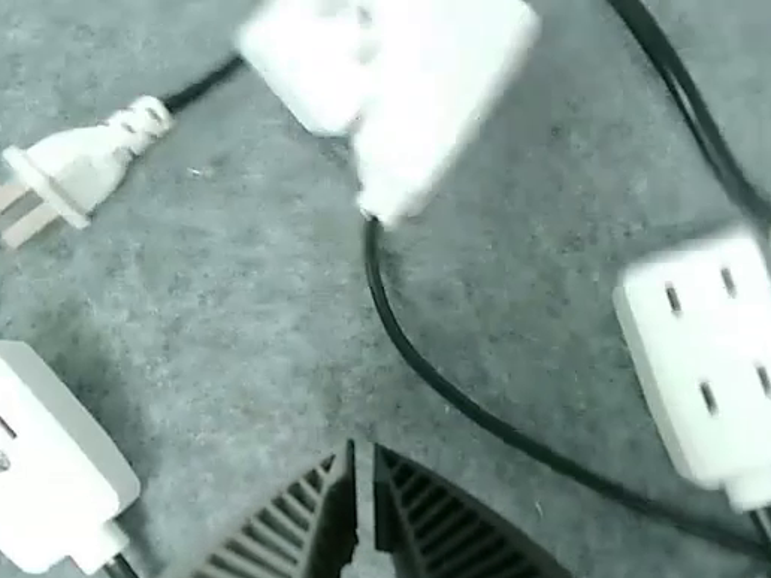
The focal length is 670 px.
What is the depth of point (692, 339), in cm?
14.7
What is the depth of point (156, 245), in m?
0.180
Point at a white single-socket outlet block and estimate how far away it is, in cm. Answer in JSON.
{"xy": [33, 450], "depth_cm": 15.0}
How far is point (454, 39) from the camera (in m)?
0.150
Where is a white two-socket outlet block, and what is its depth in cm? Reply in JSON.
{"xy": [716, 366], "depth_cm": 14.5}
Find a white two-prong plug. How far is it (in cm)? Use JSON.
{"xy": [63, 171], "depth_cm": 16.5}
